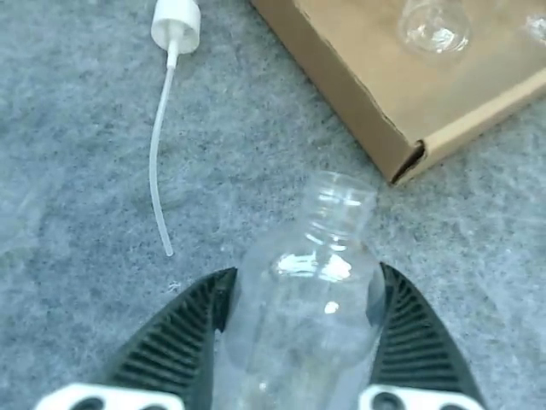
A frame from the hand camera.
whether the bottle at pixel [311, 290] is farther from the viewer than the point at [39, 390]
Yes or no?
No
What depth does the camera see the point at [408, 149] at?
143 millimeters
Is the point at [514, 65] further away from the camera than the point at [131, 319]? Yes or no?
Yes
